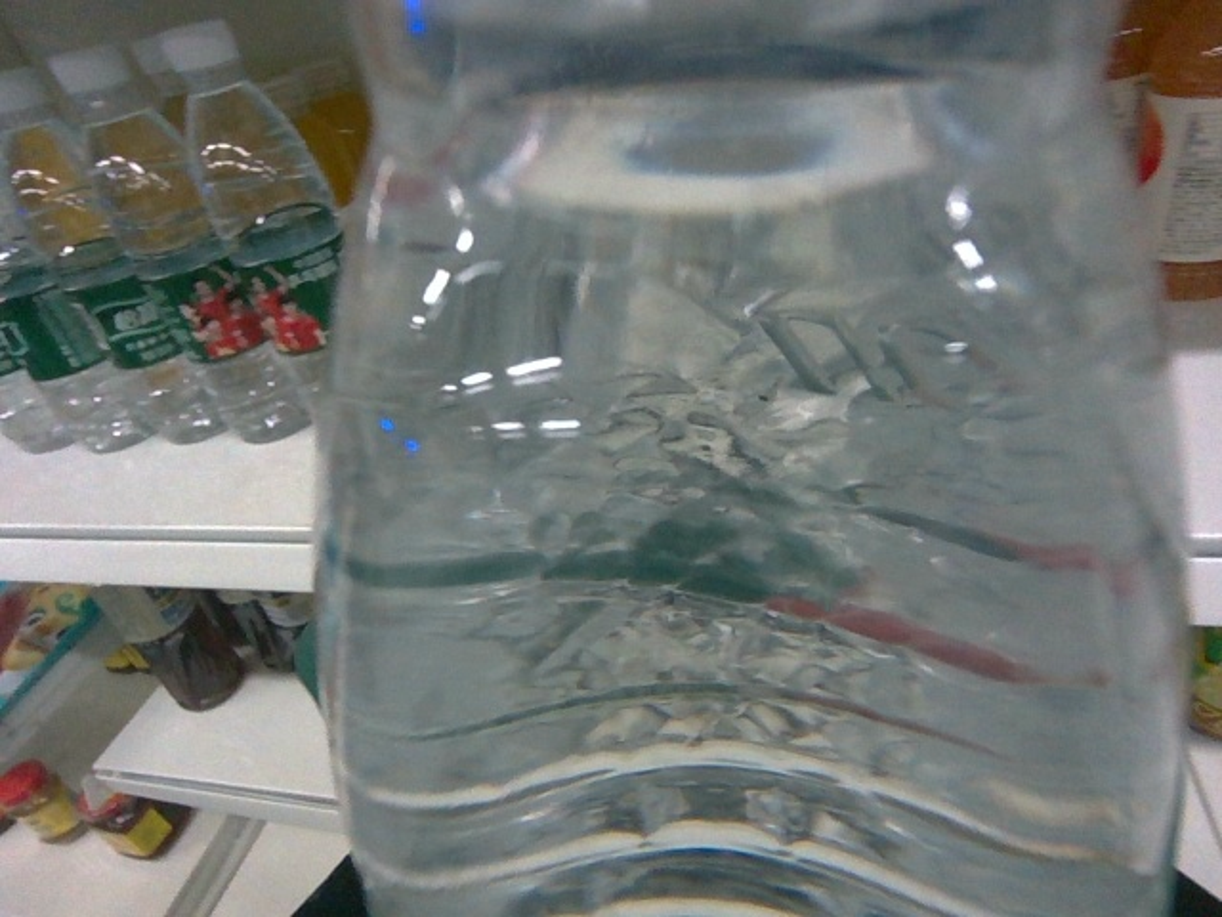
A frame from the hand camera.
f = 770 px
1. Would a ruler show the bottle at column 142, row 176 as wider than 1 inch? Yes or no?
yes
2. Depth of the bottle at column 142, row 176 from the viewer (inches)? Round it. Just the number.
16
